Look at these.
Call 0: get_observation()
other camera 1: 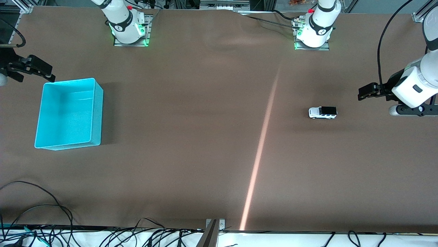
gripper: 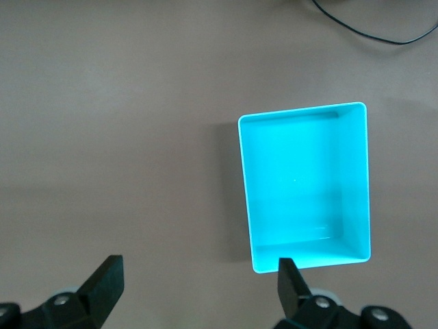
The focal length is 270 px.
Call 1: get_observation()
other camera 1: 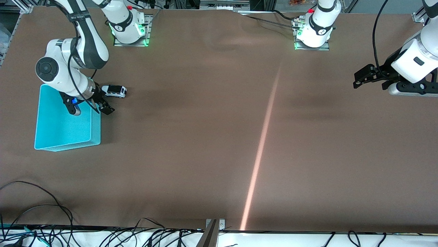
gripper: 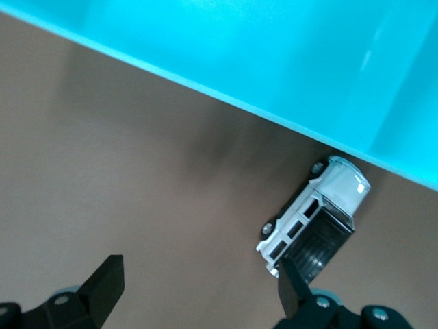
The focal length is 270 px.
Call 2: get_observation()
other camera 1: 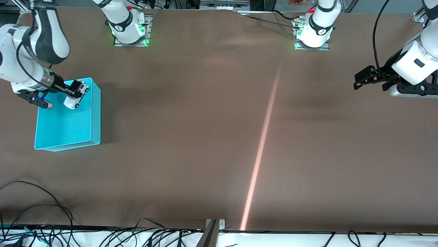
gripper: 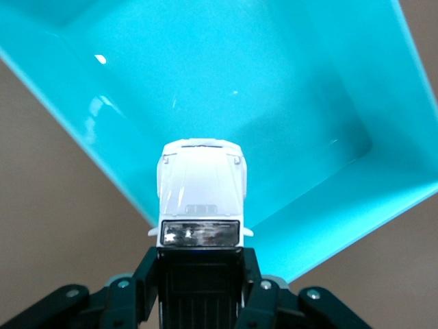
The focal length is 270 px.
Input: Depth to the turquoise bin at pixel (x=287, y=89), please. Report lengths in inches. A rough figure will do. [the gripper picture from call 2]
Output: 12
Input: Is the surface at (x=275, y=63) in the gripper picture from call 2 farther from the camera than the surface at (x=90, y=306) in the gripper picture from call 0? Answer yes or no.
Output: Yes.
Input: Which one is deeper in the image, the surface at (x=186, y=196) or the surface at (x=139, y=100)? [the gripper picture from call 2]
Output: surface at (x=139, y=100)
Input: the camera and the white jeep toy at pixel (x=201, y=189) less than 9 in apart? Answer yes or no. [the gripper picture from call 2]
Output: Yes.
